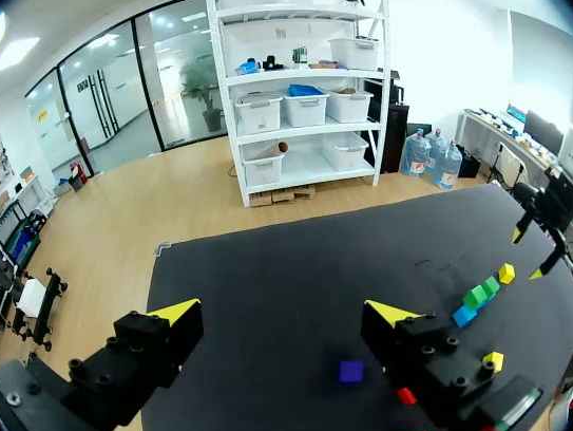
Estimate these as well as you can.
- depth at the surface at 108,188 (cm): 220
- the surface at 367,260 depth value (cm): 40
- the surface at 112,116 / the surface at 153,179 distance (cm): 142
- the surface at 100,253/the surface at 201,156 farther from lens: surface at 201,156
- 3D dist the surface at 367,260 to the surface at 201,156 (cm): 255
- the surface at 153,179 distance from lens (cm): 222
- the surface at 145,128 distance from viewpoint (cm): 254
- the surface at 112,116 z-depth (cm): 224
